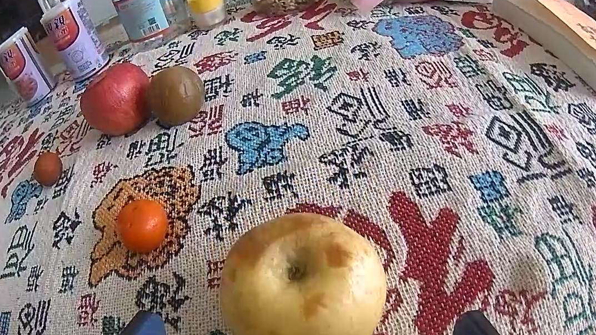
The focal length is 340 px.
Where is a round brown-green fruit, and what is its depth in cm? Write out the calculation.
Position in the image: (303, 284)
Opposite edges: (221, 276), (384, 302)
Size in the image = √((384 - 221)² + (302 - 276)²) = 165 px
True size ≈ 6.3 cm
Distance from the camera = focal length × true size / size in the image = 340 × 6.3 / 165 = 13.0 cm
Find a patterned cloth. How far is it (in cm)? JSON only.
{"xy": [516, 196], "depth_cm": 17.8}
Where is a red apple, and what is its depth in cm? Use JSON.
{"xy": [115, 99], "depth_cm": 23.9}
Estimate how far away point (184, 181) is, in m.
0.227
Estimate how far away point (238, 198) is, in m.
0.205
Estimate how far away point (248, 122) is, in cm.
25.0
